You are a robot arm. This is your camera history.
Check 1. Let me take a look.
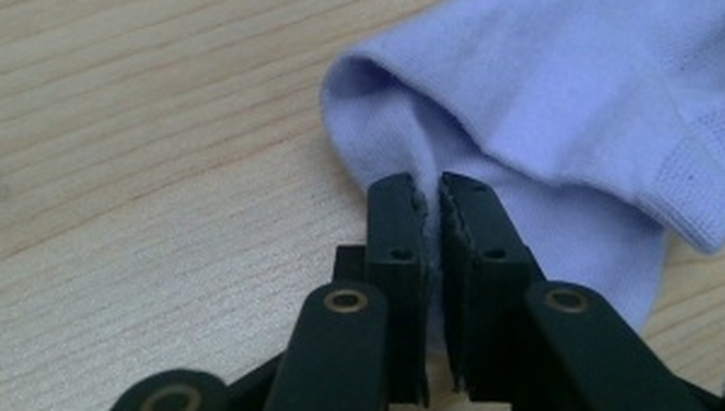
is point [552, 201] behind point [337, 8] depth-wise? no
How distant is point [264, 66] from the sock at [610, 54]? 7.8 cm
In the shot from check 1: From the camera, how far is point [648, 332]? 10.4 cm
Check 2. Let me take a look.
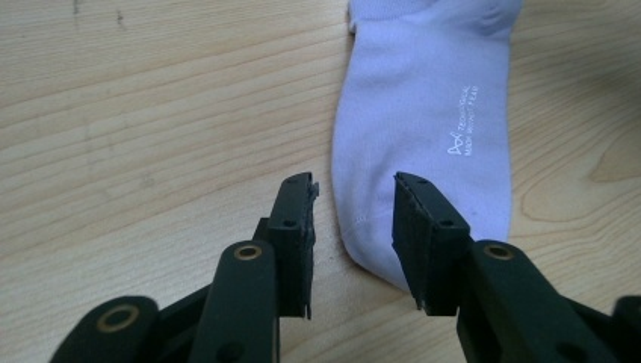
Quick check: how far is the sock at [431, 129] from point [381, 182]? 4.3 cm
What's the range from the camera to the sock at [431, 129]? 14.5 cm
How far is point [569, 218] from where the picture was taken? 14.2 cm
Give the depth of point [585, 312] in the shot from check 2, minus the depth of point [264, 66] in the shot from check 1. -7.0 cm
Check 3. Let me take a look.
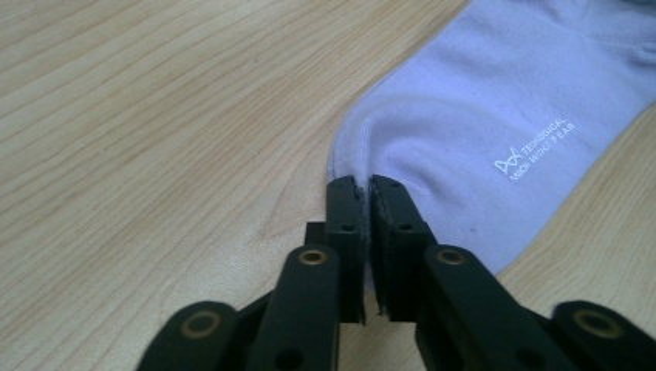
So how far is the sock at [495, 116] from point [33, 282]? 17.0 cm
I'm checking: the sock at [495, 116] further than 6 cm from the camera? yes
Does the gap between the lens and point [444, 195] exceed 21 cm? no
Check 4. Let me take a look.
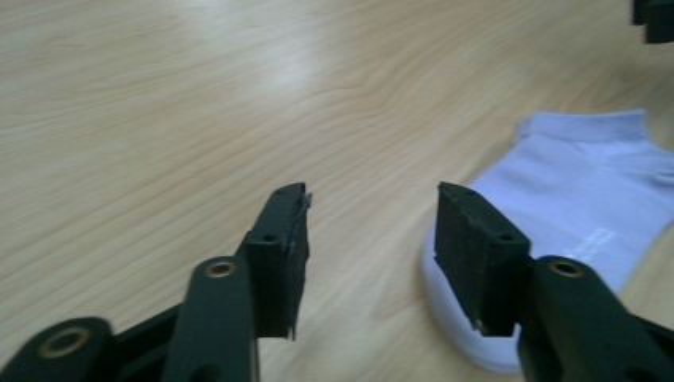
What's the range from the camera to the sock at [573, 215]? 18.5 cm
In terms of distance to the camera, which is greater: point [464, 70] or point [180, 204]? point [464, 70]
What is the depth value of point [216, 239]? 17.1 cm
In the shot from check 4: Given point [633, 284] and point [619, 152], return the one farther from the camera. point [619, 152]
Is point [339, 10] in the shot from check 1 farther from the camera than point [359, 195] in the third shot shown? yes
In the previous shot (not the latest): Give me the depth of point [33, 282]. 10.8 cm
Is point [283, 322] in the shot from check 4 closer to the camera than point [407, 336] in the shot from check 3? yes
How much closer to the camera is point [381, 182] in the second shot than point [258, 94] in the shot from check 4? 11.2 cm
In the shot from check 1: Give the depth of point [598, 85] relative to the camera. 10.1 cm
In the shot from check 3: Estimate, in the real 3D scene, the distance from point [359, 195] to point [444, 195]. 3.0 cm
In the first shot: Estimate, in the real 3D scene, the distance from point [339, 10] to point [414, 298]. 8.9 cm
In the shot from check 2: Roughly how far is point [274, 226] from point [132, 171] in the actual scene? 9.3 cm
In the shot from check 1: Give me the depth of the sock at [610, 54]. 10.5 cm
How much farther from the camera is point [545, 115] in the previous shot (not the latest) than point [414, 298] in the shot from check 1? 5.7 cm
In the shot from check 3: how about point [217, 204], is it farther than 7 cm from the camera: yes
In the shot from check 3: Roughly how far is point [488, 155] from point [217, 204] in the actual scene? 9.8 cm
